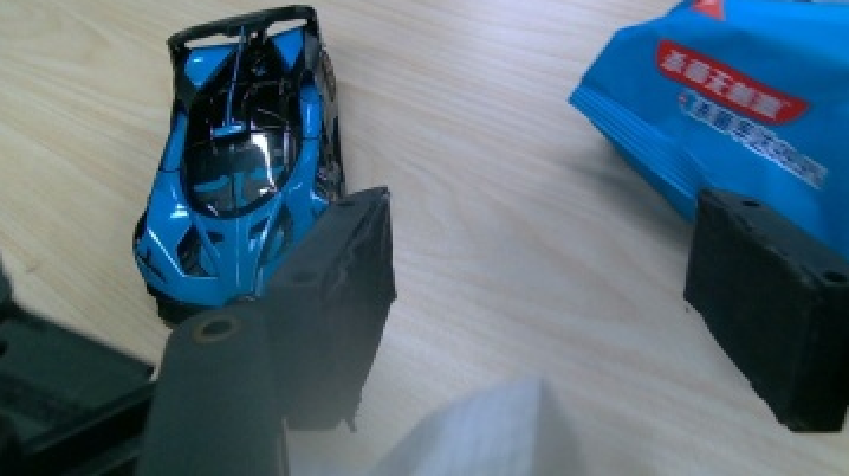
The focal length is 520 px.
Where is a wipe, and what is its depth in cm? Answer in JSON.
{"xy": [814, 107], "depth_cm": 13.2}
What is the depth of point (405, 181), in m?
0.210
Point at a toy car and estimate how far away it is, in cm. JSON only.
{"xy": [247, 185], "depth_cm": 18.0}
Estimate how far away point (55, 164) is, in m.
0.232
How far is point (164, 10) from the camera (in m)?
0.319
